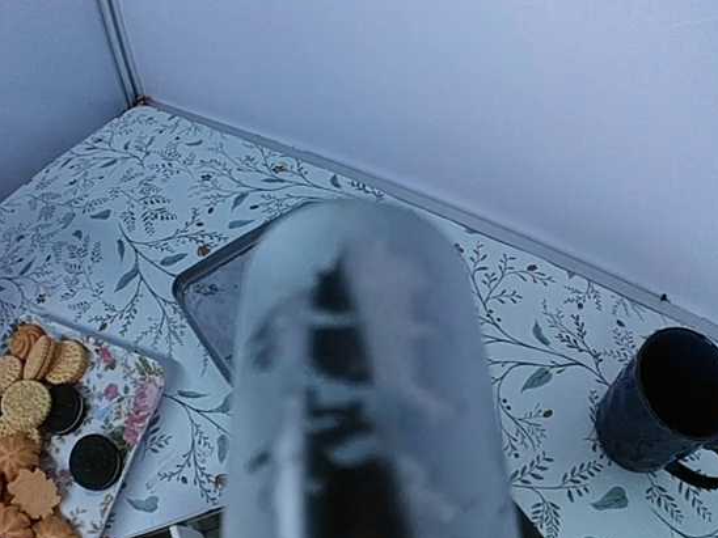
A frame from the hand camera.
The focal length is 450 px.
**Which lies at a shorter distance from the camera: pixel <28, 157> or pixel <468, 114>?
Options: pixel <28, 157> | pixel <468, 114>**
pixel <468, 114>

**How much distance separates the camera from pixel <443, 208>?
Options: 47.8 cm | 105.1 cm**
47.8 cm

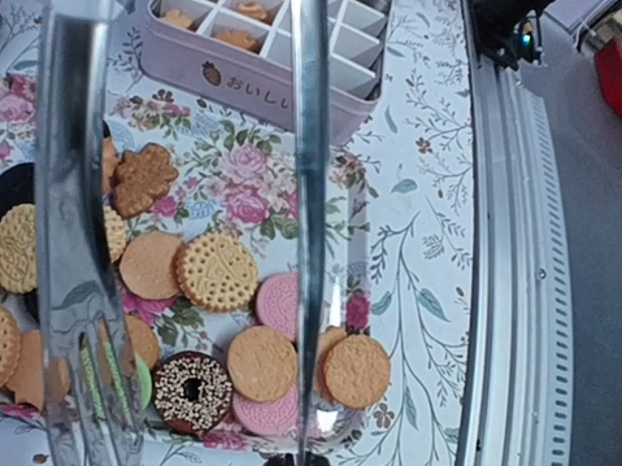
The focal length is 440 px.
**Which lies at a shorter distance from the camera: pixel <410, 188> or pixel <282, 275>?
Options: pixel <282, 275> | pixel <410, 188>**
pixel <282, 275>

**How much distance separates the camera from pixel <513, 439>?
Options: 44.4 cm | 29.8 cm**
29.8 cm

